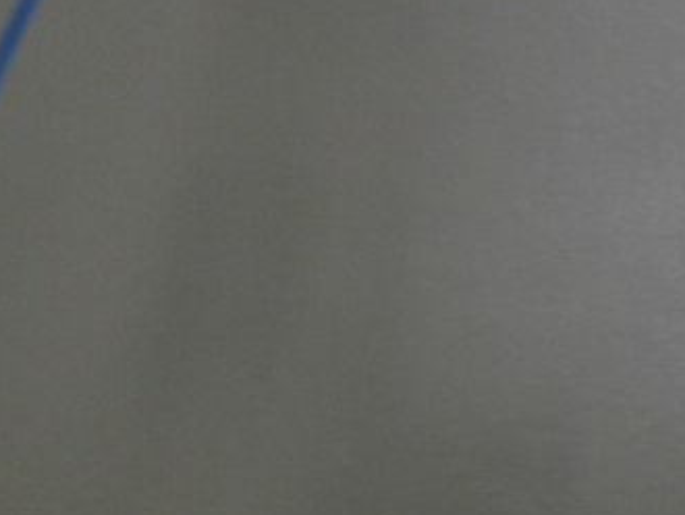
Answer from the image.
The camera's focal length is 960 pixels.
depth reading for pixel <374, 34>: 17.8 in
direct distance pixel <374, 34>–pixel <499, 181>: 3.9 in
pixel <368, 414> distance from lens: 14.5 in
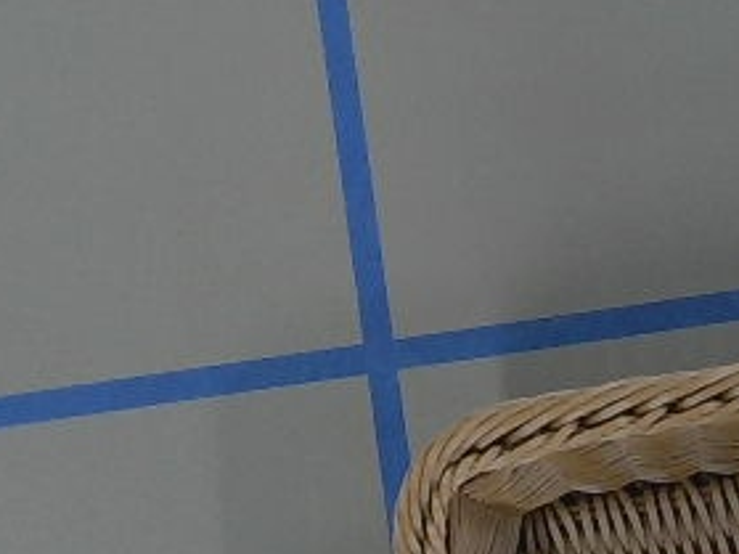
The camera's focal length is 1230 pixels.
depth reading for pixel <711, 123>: 16.0 in
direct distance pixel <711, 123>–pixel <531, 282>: 3.2 in
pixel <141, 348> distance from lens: 16.1 in
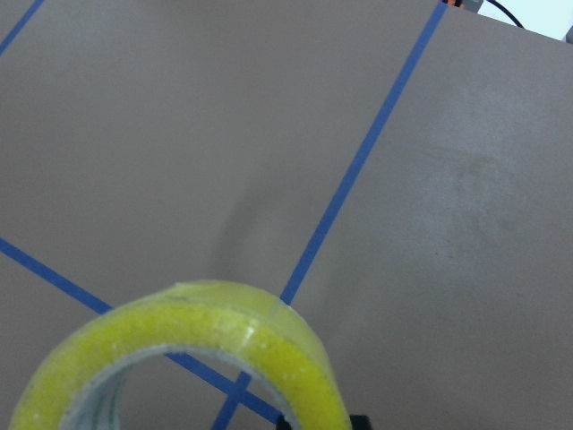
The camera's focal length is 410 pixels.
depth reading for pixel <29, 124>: 16.1 in
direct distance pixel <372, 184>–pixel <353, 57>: 5.1 in
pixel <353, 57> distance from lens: 15.5 in
